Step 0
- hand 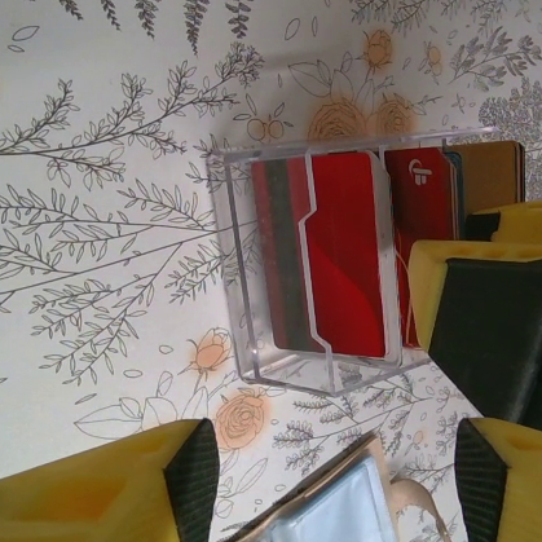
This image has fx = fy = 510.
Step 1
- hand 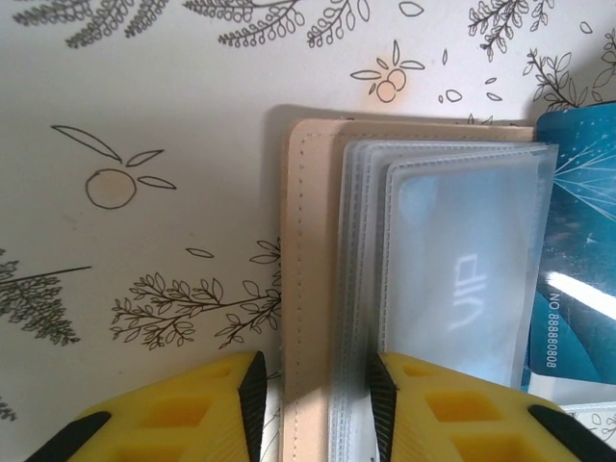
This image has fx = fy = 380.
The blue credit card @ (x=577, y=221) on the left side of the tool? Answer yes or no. No.
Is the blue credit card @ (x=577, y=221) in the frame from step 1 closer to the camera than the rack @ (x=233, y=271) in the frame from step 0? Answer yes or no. Yes.
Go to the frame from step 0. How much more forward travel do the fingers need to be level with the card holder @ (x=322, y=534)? 109mm.
